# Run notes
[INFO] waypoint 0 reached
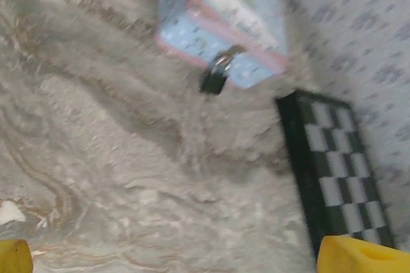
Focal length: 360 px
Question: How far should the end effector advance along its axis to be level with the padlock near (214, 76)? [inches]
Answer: 14.7

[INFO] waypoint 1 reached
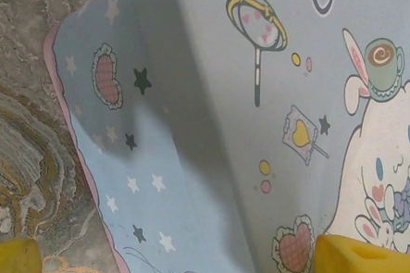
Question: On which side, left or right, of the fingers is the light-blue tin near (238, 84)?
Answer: right

